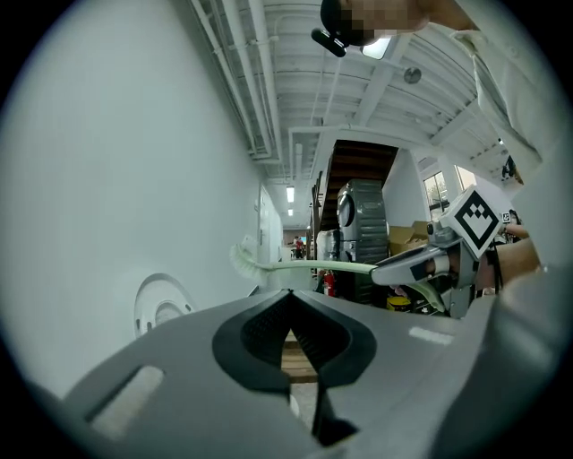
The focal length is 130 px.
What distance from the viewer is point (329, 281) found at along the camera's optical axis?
65.71 inches

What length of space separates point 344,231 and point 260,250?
158.2 centimetres

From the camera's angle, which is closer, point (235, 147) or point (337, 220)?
point (235, 147)

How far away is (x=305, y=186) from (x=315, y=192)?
0.327 meters

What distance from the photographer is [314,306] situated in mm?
78

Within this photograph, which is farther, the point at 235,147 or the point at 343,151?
the point at 343,151

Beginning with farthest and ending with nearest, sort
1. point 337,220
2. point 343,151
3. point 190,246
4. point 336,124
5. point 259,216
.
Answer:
point 337,220 > point 259,216 > point 343,151 > point 336,124 > point 190,246

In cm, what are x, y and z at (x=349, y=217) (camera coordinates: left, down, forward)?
(-85.1, -13.6, 179.9)

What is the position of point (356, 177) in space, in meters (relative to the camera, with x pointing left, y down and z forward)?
(-1.283, -0.947, 2.317)

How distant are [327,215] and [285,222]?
5.667ft

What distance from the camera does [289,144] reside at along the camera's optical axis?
1790 millimetres

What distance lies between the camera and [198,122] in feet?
2.298

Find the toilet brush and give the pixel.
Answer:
[304,265]

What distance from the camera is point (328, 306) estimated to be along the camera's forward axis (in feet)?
0.247

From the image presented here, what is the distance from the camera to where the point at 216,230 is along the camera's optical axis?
1054 millimetres

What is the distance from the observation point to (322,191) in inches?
118.39

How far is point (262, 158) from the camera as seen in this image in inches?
81.78

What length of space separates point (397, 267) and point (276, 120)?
5.643 ft
